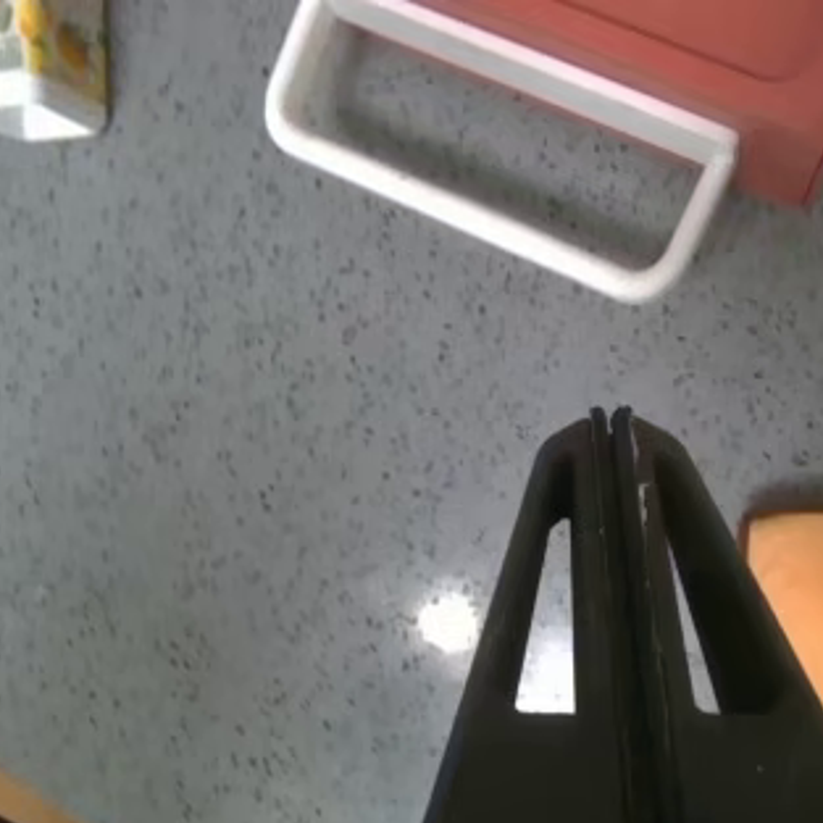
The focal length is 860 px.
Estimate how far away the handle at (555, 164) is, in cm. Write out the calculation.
Physical size: about 15.1 cm
Opposite edges: (279, 52), (705, 226)
Size in the image = sqrt((705 - 279)^2 + (226 - 52)^2) = 460 px
Distance = focal length * physical size / size in the image = 860 * 15.1 / 460 = 28.2 cm
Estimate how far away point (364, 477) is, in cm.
32.7
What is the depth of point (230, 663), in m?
0.344
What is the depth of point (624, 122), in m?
0.259
